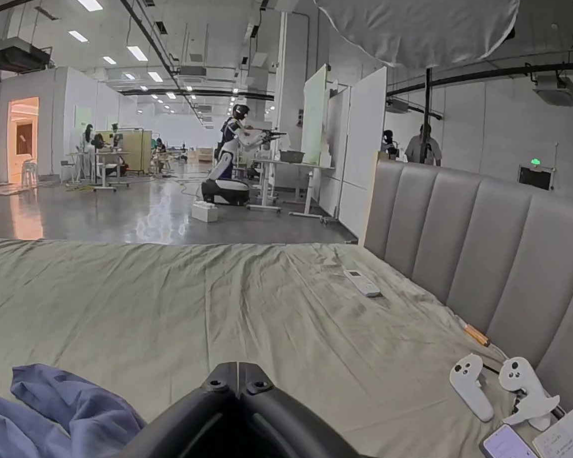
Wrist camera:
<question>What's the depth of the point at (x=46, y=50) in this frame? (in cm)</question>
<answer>432 centimeters</answer>
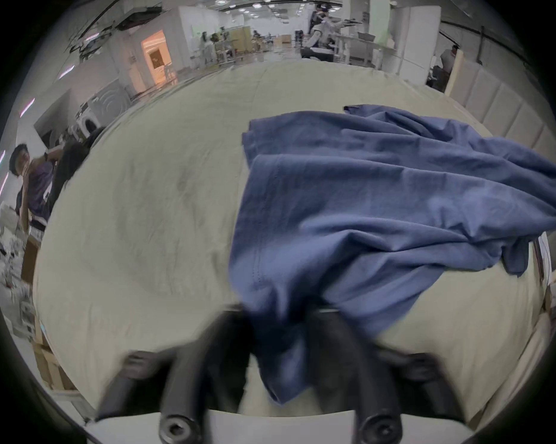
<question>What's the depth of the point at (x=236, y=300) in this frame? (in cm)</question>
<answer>11 centimeters</answer>
